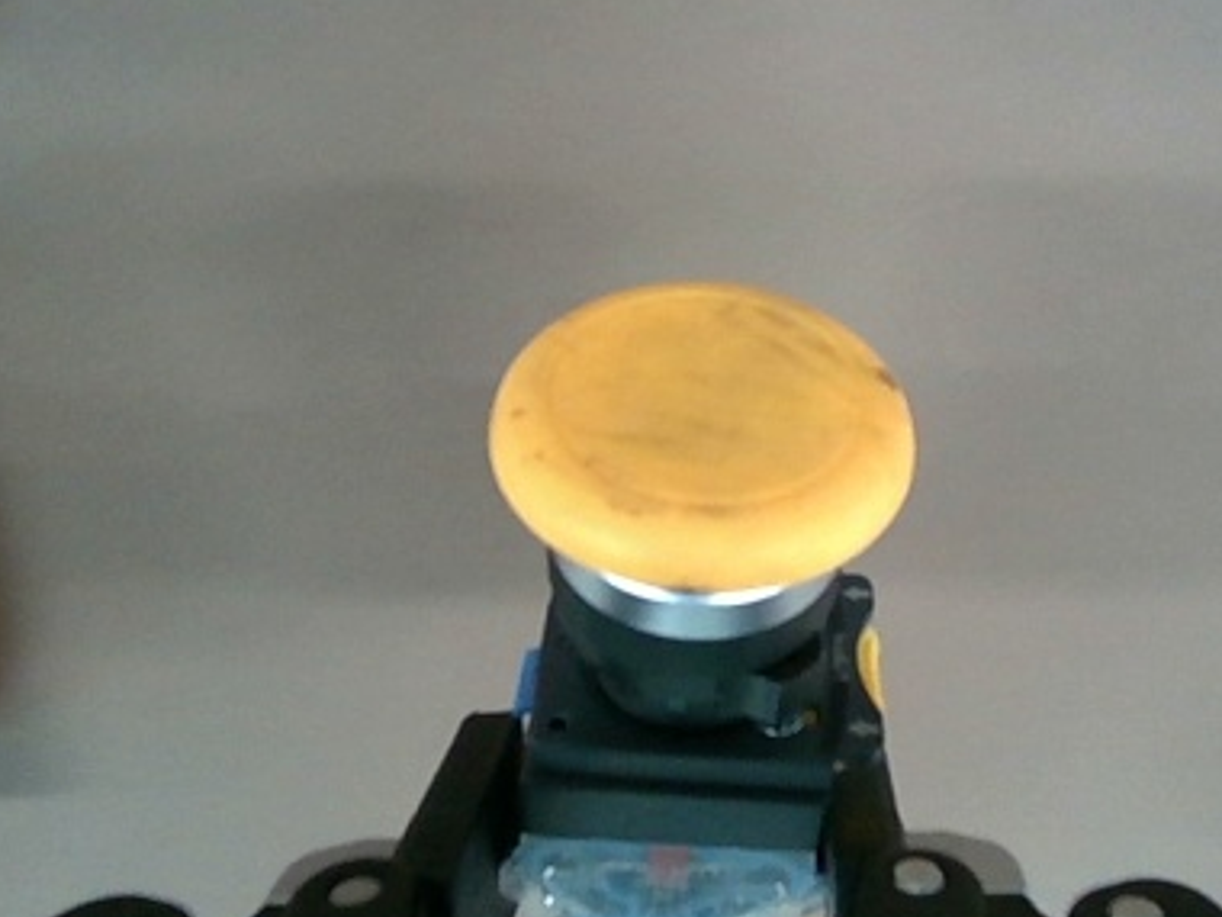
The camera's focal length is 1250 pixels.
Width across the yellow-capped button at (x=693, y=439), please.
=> 0.038 m.
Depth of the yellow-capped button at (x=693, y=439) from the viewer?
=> 0.111 m.
